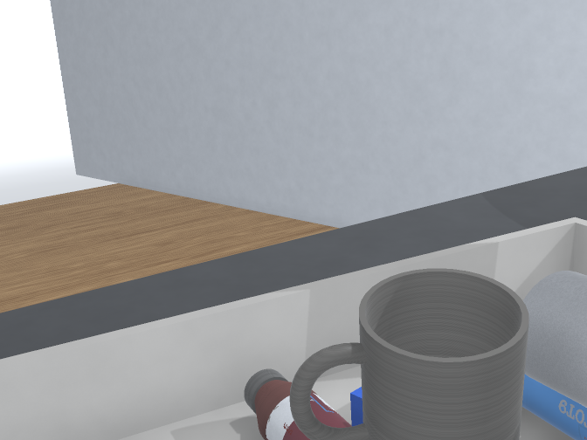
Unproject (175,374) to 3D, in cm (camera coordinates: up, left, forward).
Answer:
(-10.4, 8.0, 49.7)

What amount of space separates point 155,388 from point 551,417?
251 millimetres

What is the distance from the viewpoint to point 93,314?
2.288ft

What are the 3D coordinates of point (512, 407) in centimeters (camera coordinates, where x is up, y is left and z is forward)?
(-8.5, -9.9, 33.9)

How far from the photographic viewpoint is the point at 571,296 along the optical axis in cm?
39.8

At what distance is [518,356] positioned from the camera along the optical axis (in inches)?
12.93

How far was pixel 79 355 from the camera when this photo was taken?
46.3 centimetres

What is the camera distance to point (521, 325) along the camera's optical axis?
0.334 m

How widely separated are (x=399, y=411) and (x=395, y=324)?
2.42 inches

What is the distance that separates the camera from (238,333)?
0.511 metres

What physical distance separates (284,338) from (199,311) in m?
0.067

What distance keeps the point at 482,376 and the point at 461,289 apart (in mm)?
69

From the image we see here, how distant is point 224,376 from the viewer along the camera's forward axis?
0.514 m

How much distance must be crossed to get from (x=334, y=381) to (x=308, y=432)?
19.0 centimetres

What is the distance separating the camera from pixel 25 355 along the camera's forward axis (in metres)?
0.454

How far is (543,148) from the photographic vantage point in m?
2.833

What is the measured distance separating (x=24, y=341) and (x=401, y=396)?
428 mm

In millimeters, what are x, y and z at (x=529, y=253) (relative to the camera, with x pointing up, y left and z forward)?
(-28, -195, 620)
